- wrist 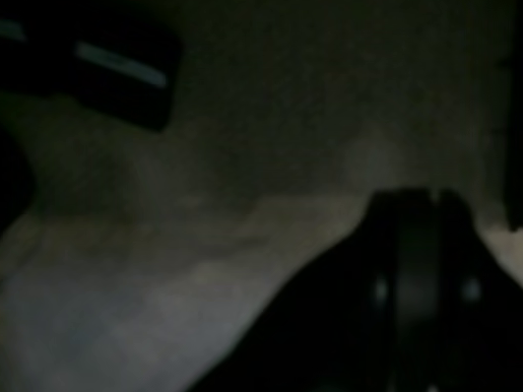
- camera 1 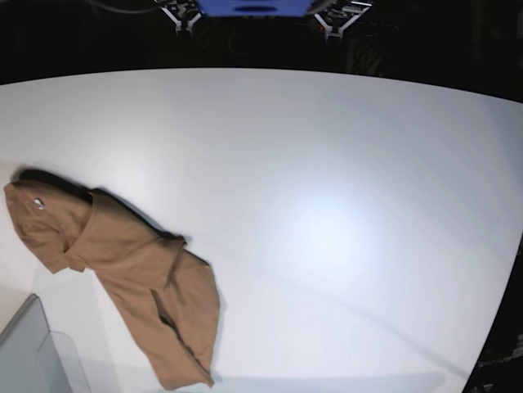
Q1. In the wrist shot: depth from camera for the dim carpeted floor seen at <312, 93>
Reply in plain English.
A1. The distance from the camera to the dim carpeted floor seen at <312, 93> is 68.7 centimeters.

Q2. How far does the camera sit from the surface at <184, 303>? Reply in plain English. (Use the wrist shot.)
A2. The camera is separated from the surface at <184, 303> by 93.0 centimeters.

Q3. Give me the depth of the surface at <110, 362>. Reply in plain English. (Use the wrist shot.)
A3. Measured from the camera, the surface at <110, 362> is 104.9 centimeters away.

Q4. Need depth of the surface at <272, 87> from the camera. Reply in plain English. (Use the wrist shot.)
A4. The depth at the surface at <272, 87> is 69.8 centimeters.

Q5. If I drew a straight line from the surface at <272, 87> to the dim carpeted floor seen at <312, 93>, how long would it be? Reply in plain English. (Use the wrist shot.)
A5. From the surface at <272, 87> to the dim carpeted floor seen at <312, 93> it is 4.8 centimeters.

